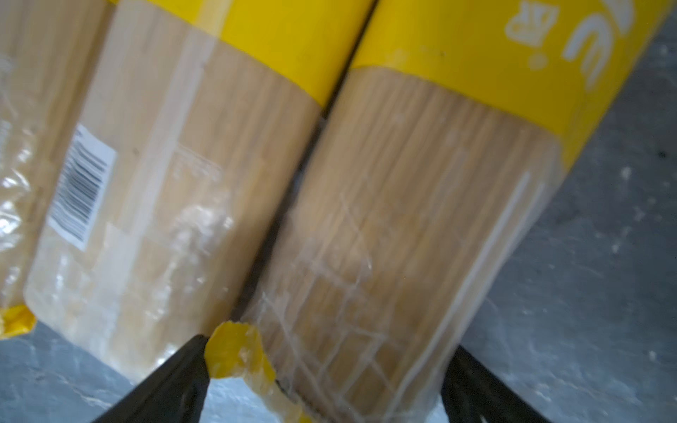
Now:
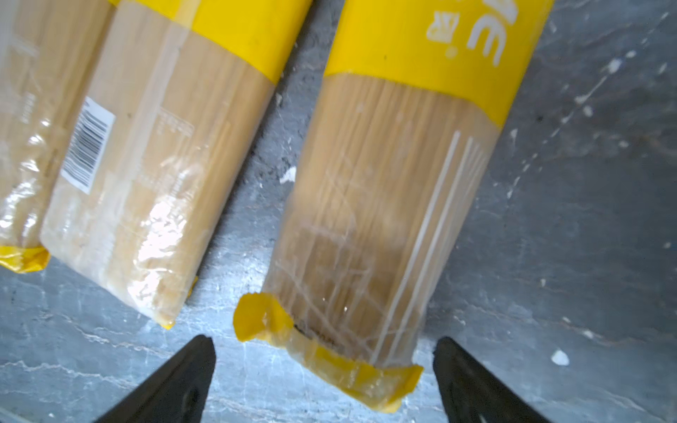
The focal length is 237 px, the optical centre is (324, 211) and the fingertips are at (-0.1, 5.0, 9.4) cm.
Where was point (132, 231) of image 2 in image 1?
[141, 299]
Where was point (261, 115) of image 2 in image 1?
[303, 147]
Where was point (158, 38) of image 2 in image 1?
[174, 50]
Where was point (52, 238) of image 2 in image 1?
[39, 302]
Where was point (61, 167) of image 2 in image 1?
[49, 213]
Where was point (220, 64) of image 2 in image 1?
[258, 86]
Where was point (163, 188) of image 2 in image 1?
[180, 246]
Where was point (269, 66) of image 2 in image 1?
[321, 87]
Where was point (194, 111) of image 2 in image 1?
[222, 149]
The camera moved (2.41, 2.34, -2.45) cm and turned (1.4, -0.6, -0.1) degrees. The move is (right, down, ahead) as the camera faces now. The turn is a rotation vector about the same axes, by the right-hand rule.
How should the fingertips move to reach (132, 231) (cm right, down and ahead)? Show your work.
In image 1: (141, 299)
Lens distortion: small
Without the rotation = (141, 299) rotated by (-1.4, 0.6, 0.1) degrees = (143, 305)
Parallax in y = 305 - 231 = 74 px
Pixels from centre = 305 - 211 = 94 px
Depth = (focal length * move down - pixels from centre * move ahead) / parallax = (237 * 2.34 - 94 * (-2.45)) / 74 = (554.58 - (-230.3)) / 74 = 784.88 / 74 = 10.6 cm
Right of the camera = (x - centre x) * depth / focal length = (132 - 324) * 10.6 / 237 = -8.6 cm
Down from the camera = (y - centre y) * depth / focal length = (231 - 211) * 10.6 / 237 = 0.9 cm
Offset = (right, down, depth) - fingertips = (-8.6, 0.9, 10.6) - (-0.1, 5.0, 9.4) = (-8.5, -4.1, 1.2) cm
Between the fingers? no
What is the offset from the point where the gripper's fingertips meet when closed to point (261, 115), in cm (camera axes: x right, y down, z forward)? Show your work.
In image 1: (303, 147)
Lens distortion: small
Without the rotation = (303, 147) rotated by (-1.4, 0.6, 0.1) degrees = (306, 153)
Parallax in x = 306 - 261 = 45 px
Pixels from centre = 306 - 324 = -18 px
Depth = (focal length * move right - pixels from centre * move ahead) / parallax = (237 * 2.41 - (-18) * (-2.45)) / 45 = (571.17 - 44.1) / 45 = 527.07 / 45 = 11.7 cm
Right of the camera ~ -3.1 cm
Down from the camera ~ -4.4 cm
Offset = (right, down, depth) - fingertips = (-3.1, -4.4, 11.7) - (-0.1, 5.0, 9.4) = (-3.0, -9.4, 2.3) cm
Between the fingers? no
